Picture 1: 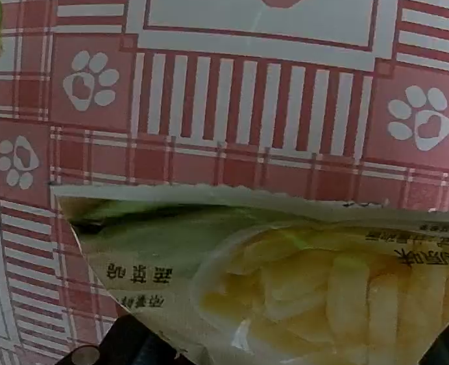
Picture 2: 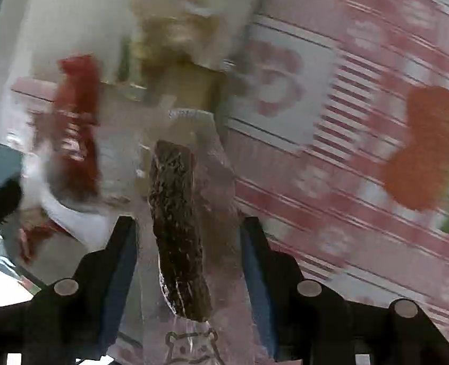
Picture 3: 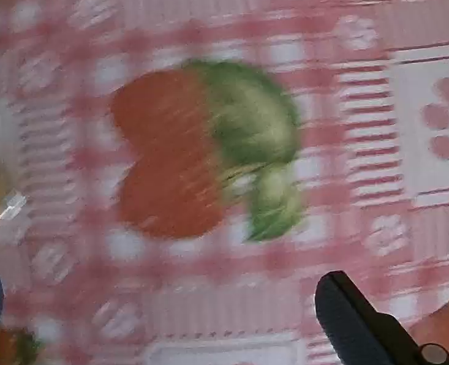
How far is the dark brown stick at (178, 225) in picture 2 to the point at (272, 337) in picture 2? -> Around 2.5 inches, point to point.
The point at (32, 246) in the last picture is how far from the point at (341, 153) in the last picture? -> About 7.0 inches.
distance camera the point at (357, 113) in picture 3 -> That's 7.4 inches.
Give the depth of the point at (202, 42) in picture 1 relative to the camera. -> 6.4 inches.
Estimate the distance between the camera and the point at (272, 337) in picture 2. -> I'd say 2.9 inches.
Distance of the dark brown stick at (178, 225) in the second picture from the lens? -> 4.9 inches or so.
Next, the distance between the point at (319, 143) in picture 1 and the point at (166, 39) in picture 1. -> They're about 3.2 inches apart.
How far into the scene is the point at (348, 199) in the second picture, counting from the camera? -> About 7.2 inches.
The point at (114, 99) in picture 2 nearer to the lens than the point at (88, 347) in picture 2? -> nope
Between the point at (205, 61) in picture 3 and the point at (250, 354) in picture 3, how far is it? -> Close to 6.2 inches.
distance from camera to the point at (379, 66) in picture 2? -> Roughly 6.6 inches from the viewpoint.
